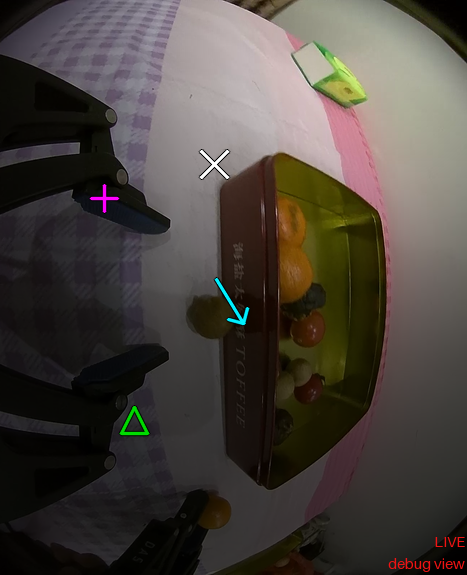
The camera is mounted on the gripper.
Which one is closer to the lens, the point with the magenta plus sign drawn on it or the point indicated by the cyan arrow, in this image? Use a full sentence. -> Looking at the point with the magenta plus sign drawn on it and the point indicated by the cyan arrow, the camera sits closer to the point with the magenta plus sign drawn on it.
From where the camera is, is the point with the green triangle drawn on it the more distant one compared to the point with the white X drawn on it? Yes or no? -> no
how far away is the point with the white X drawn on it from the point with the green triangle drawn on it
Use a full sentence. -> The real-world distance between the point with the green triangle drawn on it and the point with the white X drawn on it is approximately 182 millimetres.
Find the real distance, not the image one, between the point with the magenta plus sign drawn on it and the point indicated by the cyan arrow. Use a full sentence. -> The vector from the point with the magenta plus sign drawn on it to the point indicated by the cyan arrow has a length of 96 millimetres.
